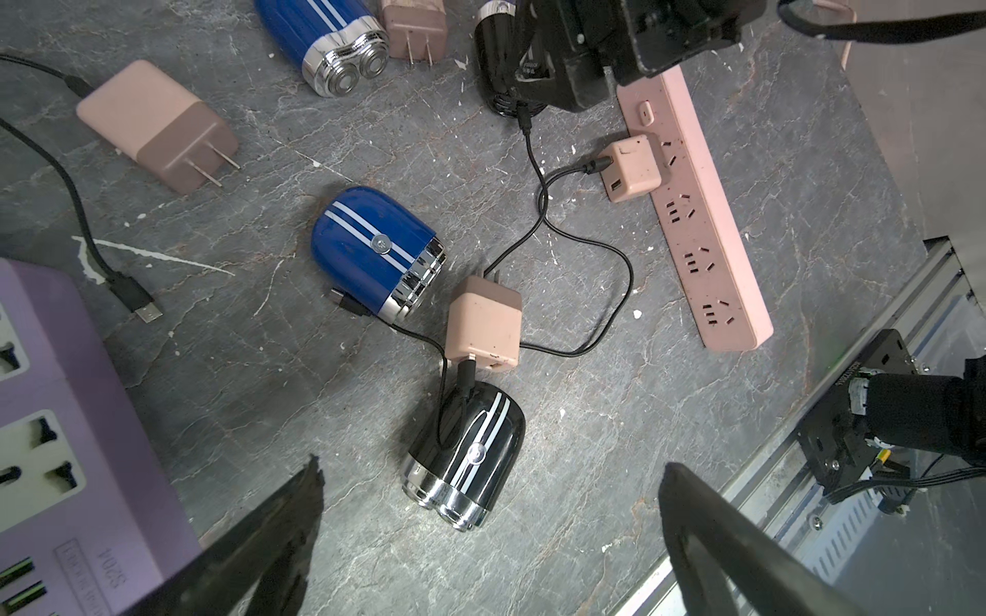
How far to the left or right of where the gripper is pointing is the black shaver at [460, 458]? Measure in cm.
Left by 1.6 centimeters
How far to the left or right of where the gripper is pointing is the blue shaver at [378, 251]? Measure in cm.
Left by 6.0 centimeters
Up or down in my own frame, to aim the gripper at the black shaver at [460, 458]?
Down
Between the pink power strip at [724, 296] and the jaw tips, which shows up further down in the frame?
The jaw tips
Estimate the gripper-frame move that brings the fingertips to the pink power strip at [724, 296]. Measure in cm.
Right by 18.1 centimeters; down by 3.4 centimeters; forward by 17.6 centimeters
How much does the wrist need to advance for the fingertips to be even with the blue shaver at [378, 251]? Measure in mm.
112 millimeters
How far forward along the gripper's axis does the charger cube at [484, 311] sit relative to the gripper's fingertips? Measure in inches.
4.3 inches
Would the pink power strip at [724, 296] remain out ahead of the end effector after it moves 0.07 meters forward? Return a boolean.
True
